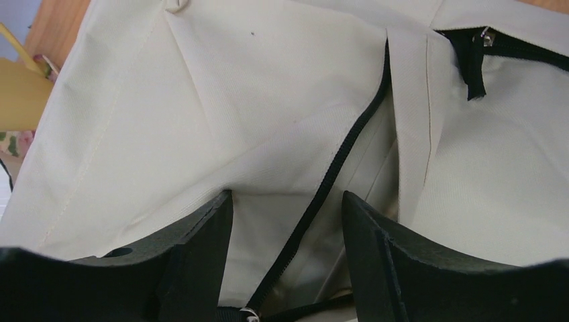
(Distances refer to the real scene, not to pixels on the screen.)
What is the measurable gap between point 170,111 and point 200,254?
0.394 ft

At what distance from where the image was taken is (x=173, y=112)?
0.184 m

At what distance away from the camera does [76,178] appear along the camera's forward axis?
0.188 meters

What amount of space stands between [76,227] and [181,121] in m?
0.097

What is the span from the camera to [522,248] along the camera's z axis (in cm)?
13.3

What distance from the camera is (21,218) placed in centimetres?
18.3

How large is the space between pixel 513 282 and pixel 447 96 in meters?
0.138

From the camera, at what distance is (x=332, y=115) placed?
0.507 ft

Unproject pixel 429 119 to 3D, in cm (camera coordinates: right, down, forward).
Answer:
(7.0, -2.2, 14.5)

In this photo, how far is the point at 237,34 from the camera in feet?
0.613

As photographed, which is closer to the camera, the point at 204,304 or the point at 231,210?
the point at 204,304

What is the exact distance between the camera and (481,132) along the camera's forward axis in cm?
15.4

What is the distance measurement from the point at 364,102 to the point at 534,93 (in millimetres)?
97

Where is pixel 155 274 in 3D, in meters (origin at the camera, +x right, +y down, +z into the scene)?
(-0.029, 0.024, 0.063)

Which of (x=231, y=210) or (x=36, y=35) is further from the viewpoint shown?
(x=36, y=35)

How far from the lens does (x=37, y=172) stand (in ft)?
0.612

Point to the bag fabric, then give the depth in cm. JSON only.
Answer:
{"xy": [235, 100], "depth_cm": 17.3}
